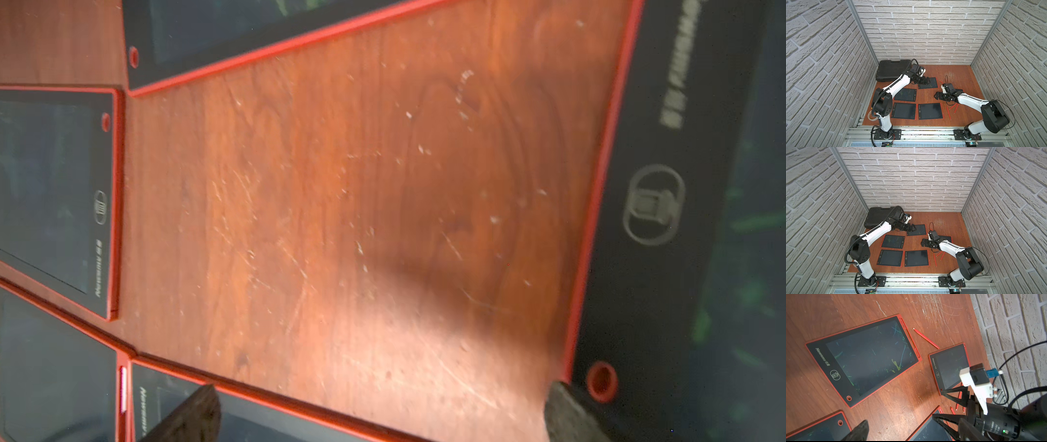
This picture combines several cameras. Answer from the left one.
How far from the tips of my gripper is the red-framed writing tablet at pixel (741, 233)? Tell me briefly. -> 105 millimeters.
